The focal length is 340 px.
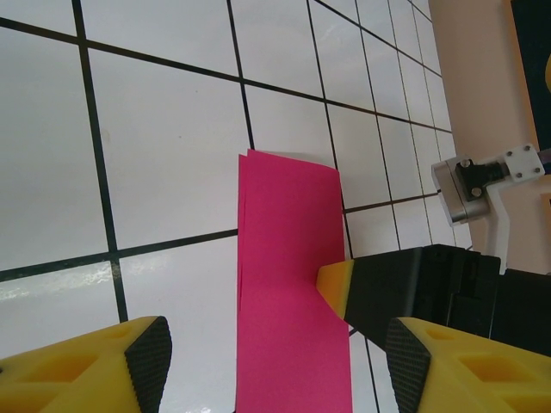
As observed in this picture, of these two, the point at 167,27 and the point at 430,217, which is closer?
the point at 167,27

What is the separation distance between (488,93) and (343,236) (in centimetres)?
50.1

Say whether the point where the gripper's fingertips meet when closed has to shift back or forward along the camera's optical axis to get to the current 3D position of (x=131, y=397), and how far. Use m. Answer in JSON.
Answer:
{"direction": "back", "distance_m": 0.022}

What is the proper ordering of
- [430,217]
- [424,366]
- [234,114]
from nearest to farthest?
[424,366], [234,114], [430,217]

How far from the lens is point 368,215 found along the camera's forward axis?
333 mm

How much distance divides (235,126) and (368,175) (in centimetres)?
17.4

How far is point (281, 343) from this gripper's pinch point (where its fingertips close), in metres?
0.141

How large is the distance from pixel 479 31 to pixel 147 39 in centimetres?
65.1

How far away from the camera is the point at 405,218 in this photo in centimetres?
39.4

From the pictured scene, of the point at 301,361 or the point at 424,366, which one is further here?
the point at 301,361

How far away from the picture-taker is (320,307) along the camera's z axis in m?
0.257

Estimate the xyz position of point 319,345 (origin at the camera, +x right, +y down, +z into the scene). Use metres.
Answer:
(0.034, 0.101, 0.251)

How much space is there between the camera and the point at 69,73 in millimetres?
151

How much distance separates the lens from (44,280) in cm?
13.4

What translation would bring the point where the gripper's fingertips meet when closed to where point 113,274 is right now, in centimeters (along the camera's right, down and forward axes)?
(-7.4, -0.4, 5.9)

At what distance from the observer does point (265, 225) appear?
227 mm

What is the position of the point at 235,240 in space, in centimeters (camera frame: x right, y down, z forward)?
(-2.3, 1.9, 20.7)

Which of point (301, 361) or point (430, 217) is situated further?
point (430, 217)

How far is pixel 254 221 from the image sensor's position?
0.220 meters

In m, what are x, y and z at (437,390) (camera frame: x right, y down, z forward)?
(0.033, 0.036, 0.067)

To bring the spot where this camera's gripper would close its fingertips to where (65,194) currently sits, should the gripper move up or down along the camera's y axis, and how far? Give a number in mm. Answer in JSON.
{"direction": "up", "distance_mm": 40}

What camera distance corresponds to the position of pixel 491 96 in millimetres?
599

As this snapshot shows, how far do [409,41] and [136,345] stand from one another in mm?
551

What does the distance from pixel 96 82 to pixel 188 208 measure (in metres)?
0.075

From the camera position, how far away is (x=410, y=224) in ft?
1.317

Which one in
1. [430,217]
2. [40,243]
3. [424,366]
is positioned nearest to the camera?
[424,366]

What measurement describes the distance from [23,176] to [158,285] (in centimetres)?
7.4
